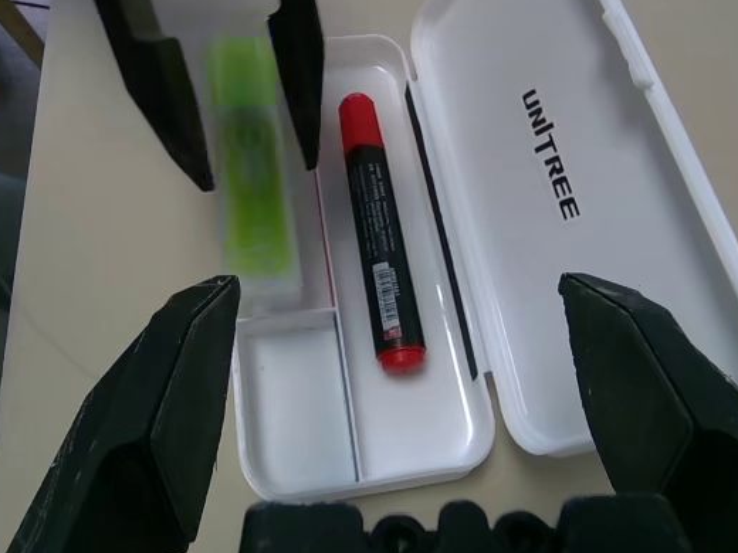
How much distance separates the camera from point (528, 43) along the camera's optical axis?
0.661ft

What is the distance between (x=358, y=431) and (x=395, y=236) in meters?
0.074

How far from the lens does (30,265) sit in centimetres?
20.7

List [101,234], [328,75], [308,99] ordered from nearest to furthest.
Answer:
[308,99] → [101,234] → [328,75]

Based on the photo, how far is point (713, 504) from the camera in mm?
79

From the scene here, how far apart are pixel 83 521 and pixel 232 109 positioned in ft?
0.566

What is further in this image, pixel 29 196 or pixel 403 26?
pixel 403 26

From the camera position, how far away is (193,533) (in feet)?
0.296

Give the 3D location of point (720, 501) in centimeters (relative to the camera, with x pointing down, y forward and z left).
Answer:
(3.1, 7.8, -4.9)

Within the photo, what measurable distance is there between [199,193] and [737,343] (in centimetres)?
19.2

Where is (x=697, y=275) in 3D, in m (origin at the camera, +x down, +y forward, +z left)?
(0.000, 0.145, -0.085)

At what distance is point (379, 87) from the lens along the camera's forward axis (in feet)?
0.854

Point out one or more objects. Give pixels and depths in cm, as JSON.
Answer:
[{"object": "green bar", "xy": [256, 193], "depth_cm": 19.8}, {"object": "marker", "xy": [383, 243], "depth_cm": 21.3}]

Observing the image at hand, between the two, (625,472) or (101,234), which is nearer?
(625,472)

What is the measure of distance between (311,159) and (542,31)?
9.4 cm

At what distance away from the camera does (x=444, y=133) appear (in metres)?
0.241

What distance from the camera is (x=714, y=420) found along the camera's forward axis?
7.9 cm

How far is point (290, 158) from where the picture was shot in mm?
238
